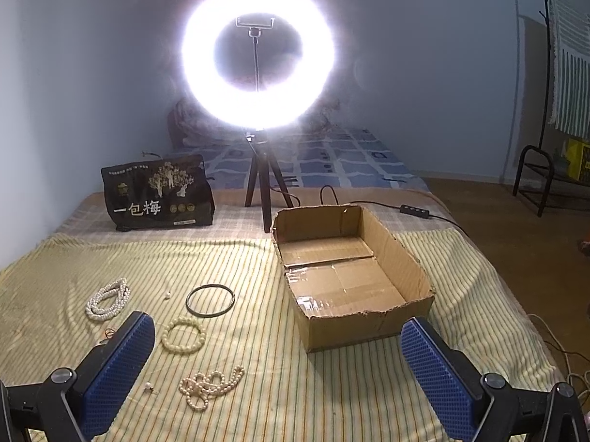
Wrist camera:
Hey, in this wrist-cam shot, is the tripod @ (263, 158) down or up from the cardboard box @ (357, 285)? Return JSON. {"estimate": "up"}
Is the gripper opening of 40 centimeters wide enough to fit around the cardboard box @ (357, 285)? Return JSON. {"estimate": true}
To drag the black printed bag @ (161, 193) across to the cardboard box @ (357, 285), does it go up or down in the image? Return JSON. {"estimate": "down"}
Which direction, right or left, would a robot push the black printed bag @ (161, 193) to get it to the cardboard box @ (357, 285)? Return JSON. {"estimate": "right"}
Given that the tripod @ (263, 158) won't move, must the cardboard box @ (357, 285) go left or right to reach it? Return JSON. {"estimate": "left"}
